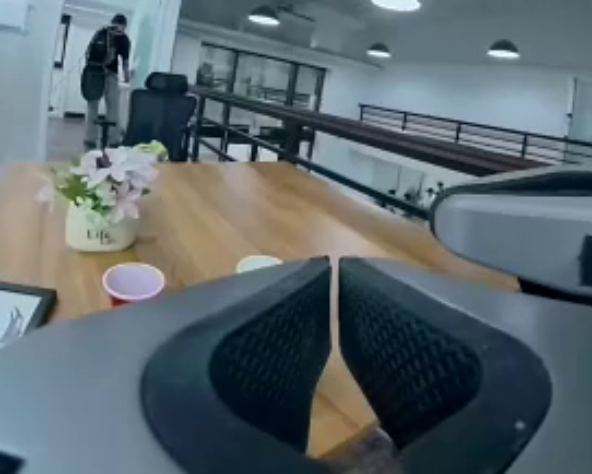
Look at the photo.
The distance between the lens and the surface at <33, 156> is 255.4 centimetres.
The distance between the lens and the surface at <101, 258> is 56.7 centimetres.
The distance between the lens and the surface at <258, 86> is 521.1 centimetres.
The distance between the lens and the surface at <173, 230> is 71.6 centimetres.
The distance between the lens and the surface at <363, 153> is 647.9 centimetres.
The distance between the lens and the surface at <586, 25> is 325.4 centimetres.
